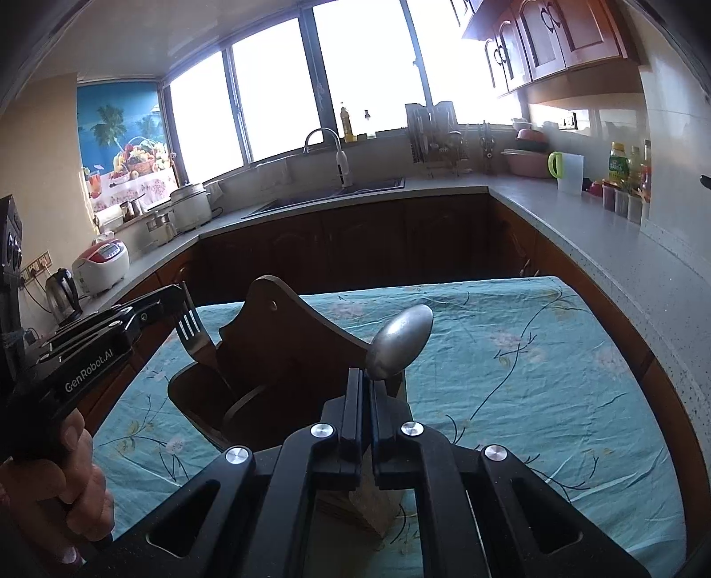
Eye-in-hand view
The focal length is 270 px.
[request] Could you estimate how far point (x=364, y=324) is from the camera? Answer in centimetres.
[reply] 39.6
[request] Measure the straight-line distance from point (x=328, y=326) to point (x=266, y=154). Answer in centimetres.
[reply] 199.4
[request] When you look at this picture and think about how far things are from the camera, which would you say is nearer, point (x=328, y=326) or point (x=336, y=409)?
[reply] point (x=336, y=409)
